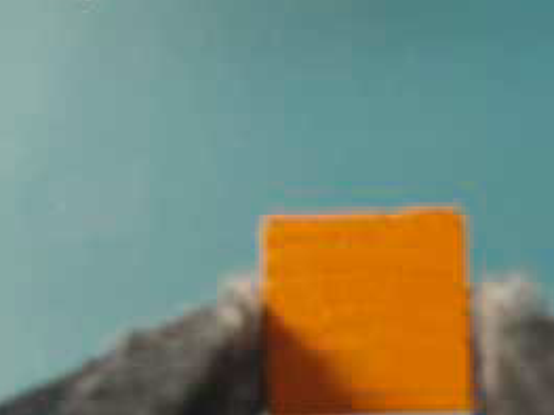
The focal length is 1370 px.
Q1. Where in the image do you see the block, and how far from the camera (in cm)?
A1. (367, 310), 13.3 centimetres

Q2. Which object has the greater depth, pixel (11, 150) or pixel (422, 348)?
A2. Pixel (11, 150).

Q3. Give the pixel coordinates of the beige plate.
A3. I can't find the beige plate in this picture.

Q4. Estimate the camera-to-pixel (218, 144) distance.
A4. 37.4 centimetres.

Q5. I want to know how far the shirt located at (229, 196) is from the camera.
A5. This photo doesn't show any shirt.

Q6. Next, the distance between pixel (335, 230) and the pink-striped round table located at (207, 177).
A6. I can't find the pink-striped round table in this picture.

